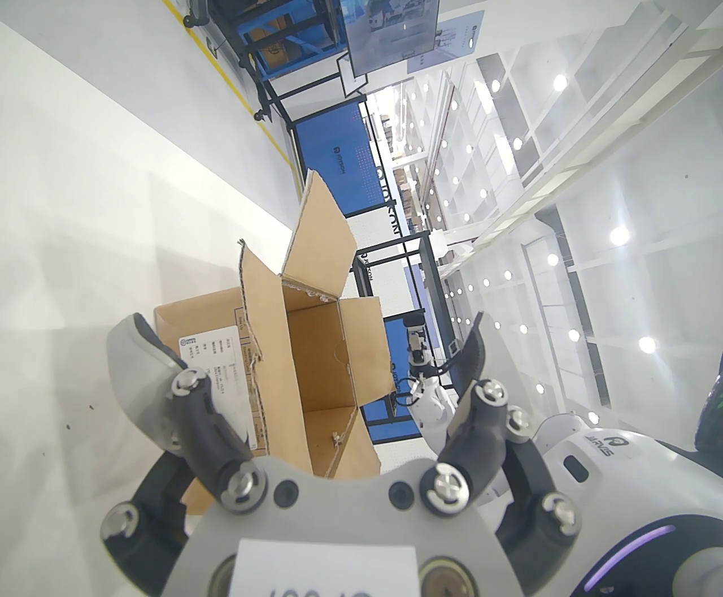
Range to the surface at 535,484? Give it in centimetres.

About 7.0 cm.

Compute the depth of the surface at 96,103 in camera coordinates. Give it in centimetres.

About 27.6 cm.

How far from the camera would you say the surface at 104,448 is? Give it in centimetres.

About 21.9 cm.

